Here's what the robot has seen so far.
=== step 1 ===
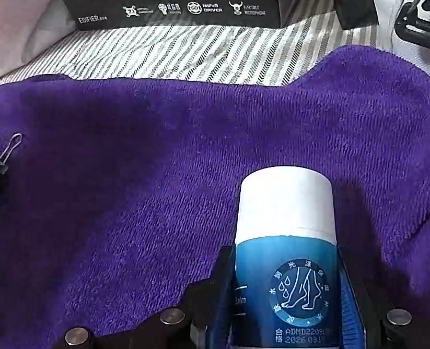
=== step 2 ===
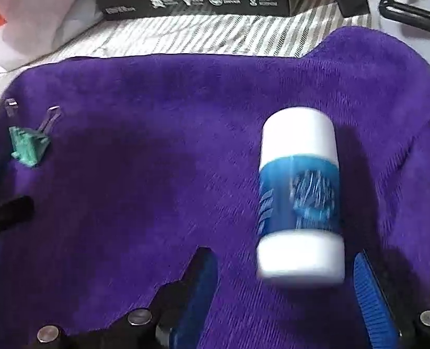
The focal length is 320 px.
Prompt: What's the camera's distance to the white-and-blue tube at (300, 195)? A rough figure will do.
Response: Around 12 cm

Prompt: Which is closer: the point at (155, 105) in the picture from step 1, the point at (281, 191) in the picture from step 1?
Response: The point at (281, 191) in the picture from step 1

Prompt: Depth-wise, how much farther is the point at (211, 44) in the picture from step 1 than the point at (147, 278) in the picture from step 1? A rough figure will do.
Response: Around 8 cm

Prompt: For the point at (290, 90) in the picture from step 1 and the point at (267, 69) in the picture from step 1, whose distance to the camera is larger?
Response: The point at (267, 69) in the picture from step 1

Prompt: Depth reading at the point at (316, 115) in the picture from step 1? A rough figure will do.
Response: Around 12 cm

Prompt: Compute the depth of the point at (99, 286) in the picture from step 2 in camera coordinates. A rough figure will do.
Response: Around 17 cm

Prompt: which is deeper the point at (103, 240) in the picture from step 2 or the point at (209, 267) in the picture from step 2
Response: The point at (103, 240) in the picture from step 2

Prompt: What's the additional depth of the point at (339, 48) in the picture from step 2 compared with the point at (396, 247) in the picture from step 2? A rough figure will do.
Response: Around 4 cm

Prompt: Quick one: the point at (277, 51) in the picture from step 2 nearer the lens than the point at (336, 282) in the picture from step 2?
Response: Nope

